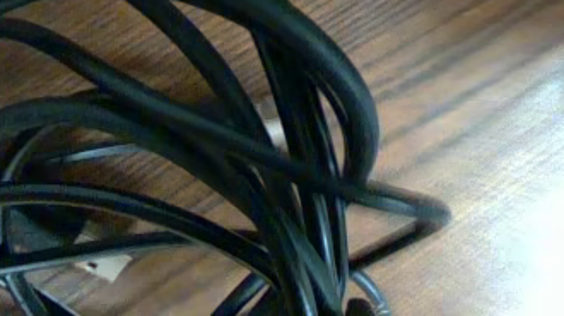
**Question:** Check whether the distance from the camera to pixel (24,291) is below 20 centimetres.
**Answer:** Yes

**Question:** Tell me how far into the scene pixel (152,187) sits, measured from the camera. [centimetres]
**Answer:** 13.5 centimetres, roughly.

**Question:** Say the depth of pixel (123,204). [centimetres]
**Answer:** Somewhere near 11.7 centimetres.

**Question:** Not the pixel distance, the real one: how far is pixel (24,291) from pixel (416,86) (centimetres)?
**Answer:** That's roughly 10.4 centimetres.

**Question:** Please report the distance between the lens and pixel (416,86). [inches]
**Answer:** It's 5.6 inches away.

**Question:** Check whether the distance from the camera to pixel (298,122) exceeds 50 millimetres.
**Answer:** Yes

